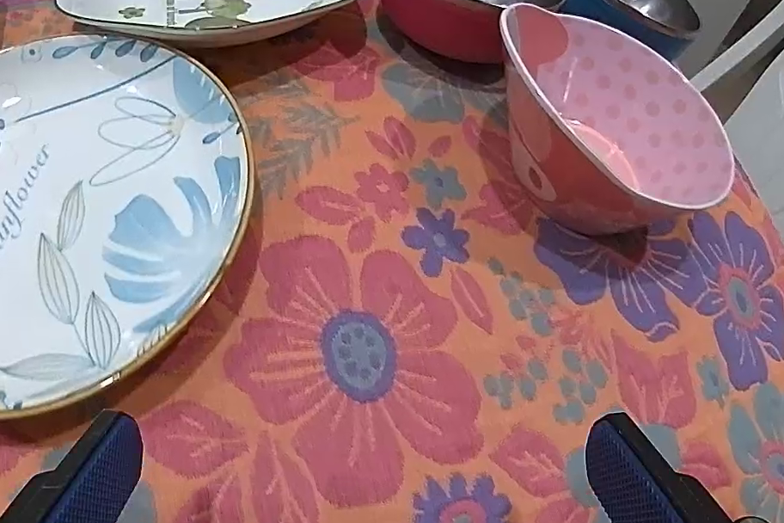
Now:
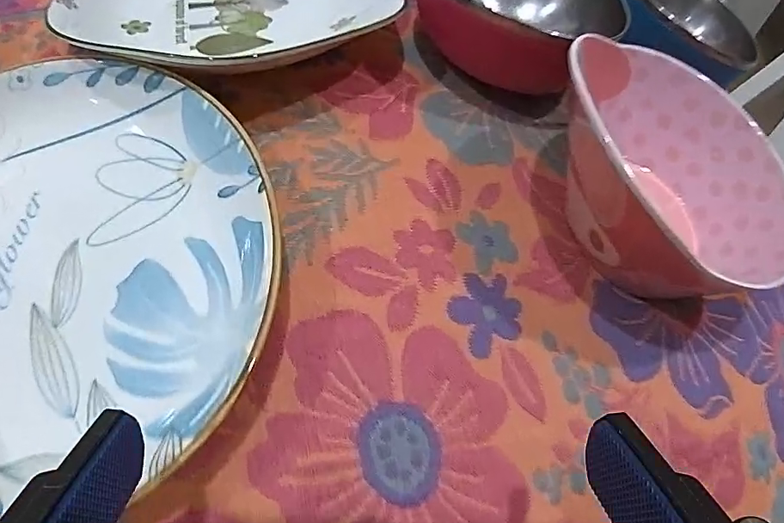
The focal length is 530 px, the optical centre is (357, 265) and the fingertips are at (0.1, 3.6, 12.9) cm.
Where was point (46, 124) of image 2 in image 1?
[54, 90]
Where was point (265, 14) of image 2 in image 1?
[244, 0]
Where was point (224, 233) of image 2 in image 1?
[207, 172]
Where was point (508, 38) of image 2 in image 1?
[457, 13]
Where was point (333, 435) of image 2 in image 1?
[300, 337]
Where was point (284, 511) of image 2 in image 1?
[255, 403]
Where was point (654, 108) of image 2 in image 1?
[592, 70]
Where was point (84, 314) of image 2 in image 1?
[86, 239]
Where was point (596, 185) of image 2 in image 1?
[529, 129]
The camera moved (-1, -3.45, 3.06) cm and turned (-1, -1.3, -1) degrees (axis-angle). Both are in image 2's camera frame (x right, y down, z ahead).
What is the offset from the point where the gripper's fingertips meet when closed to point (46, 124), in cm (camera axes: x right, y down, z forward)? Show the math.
Same point in image 1: (54, 90)
Lens distortion: too large to triangulate
Depth by eye ≈ 20.7 cm
Right of the camera ≈ -14.2 cm
Down from the camera ≈ -6.5 cm
From the fingertips = (right, down, depth) - fingertips = (-14.2, -6.5, 20.7) - (0.1, 3.6, 12.9) = (-14.3, -10.1, 7.8) cm
Between the fingers? no
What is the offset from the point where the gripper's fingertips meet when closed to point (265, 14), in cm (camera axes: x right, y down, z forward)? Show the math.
Same point in image 1: (244, 0)
Lens distortion: too large to triangulate
Depth by eye ≈ 27.0 cm
Right of the camera ≈ -5.2 cm
Down from the camera ≈ -14.1 cm
From the fingertips = (right, down, depth) - fingertips = (-5.2, -14.1, 27.0) - (0.1, 3.6, 12.9) = (-5.3, -17.7, 14.1) cm
Between the fingers? no
